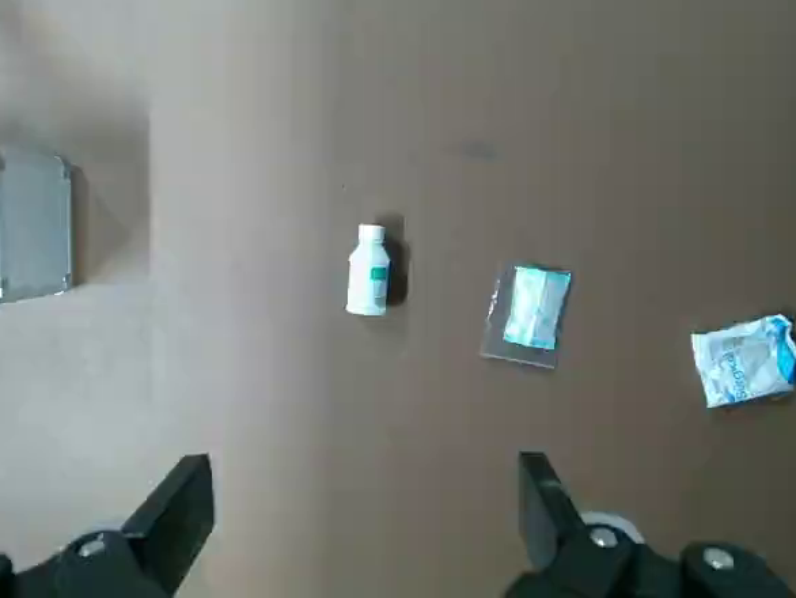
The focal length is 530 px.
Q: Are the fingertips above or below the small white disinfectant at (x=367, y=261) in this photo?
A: below
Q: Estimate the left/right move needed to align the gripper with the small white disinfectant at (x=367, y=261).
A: 2.7 cm to the left
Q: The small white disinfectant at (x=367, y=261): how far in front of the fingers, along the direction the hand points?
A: ~43.5 cm
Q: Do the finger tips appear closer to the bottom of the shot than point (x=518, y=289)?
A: yes
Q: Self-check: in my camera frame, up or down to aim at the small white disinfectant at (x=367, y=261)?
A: up
